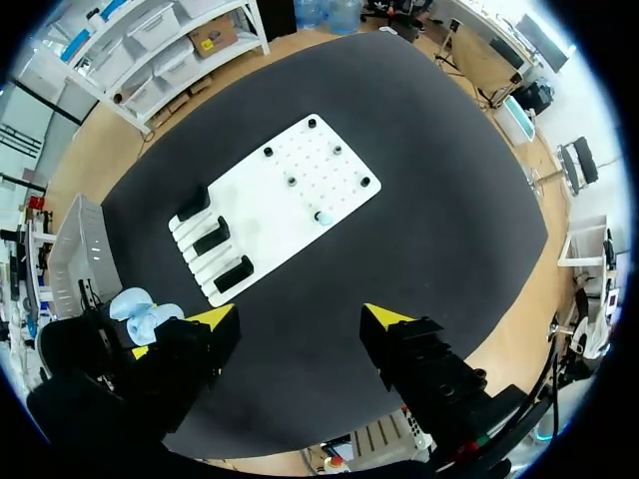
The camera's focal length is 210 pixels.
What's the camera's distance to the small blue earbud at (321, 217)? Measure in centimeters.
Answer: About 24.9 centimeters
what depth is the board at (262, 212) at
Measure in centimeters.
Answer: About 28.2 centimeters
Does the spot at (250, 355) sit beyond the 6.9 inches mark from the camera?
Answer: Yes
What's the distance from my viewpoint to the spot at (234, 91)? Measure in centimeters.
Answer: About 32.0 centimeters
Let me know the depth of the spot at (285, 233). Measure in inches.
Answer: About 10.9 inches
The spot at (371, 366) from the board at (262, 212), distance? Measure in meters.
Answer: About 0.276 meters
